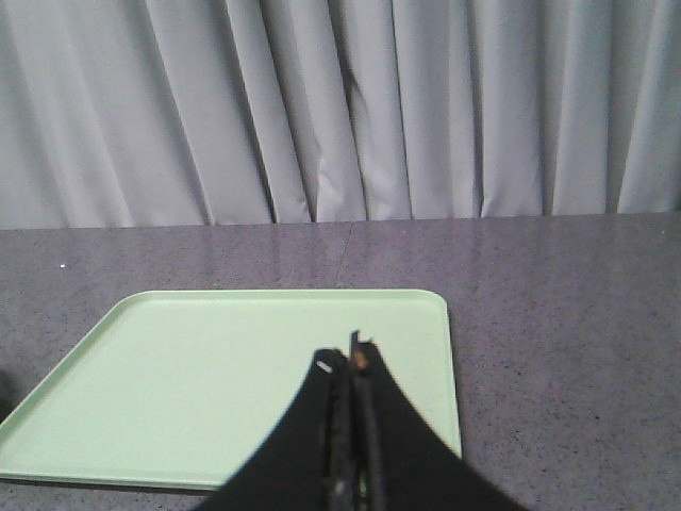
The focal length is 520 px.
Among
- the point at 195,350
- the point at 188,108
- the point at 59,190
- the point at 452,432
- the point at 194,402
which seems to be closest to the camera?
the point at 452,432

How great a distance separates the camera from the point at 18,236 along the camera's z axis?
2.865 feet

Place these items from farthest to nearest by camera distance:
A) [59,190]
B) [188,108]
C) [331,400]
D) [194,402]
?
[59,190] → [188,108] → [194,402] → [331,400]

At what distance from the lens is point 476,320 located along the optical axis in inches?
21.30

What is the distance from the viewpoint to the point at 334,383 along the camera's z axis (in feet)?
0.309

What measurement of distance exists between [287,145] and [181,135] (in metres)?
0.170

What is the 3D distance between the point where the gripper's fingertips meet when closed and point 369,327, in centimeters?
42.7

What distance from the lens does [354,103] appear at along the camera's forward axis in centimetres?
75.7

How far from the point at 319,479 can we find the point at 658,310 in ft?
1.862

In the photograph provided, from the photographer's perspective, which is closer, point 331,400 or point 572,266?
point 331,400

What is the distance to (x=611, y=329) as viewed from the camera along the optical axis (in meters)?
0.508

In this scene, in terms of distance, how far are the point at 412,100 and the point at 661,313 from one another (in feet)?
1.313

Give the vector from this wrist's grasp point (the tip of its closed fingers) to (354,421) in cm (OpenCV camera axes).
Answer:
(0.0, -0.1, -2.5)

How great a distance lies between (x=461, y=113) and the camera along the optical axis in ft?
2.415

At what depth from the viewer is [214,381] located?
47.7 cm

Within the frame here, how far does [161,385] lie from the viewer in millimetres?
481

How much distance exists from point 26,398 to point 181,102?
1.485 feet

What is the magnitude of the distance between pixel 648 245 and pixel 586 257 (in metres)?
0.086

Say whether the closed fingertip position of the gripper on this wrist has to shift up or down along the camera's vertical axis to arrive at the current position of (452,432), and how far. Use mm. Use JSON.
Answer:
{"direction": "down", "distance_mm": 112}

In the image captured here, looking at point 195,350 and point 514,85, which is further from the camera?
point 514,85

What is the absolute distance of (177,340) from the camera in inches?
21.53

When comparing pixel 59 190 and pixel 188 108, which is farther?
pixel 59 190

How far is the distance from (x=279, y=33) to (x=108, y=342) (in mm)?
460

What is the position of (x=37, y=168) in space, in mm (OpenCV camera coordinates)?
(-489, -122, 864)

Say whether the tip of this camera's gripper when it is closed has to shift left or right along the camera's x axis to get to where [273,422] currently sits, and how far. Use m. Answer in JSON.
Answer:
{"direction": "left", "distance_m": 0.054}

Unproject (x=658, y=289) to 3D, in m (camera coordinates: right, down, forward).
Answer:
(0.344, 0.049, 0.566)

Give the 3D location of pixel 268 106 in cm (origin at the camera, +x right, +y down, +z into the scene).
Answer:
(-9.8, -19.6, 75.6)
